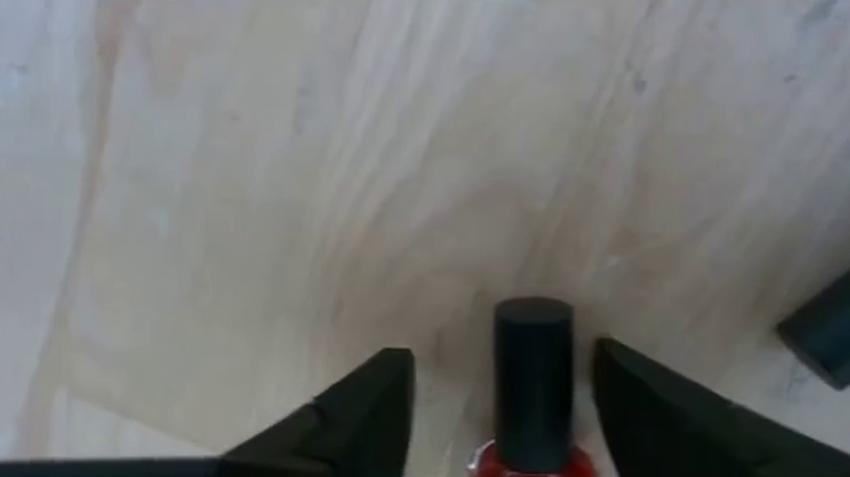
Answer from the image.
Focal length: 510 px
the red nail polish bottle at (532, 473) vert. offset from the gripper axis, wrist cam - Down 0.010 meters.
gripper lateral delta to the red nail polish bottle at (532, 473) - Right 0.003 meters.
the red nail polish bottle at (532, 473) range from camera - 0.090 meters.
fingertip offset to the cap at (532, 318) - Right 0.003 meters, then up 0.018 meters, then back 0.019 meters.
